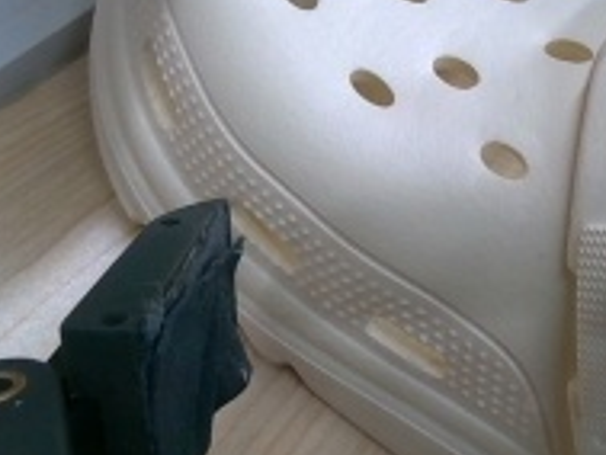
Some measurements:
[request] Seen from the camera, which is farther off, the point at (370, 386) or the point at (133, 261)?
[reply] The point at (370, 386).
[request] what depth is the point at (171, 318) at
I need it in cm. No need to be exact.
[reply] About 8 cm.
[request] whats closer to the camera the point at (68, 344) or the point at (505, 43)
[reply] The point at (68, 344).
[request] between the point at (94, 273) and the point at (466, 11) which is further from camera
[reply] The point at (94, 273).
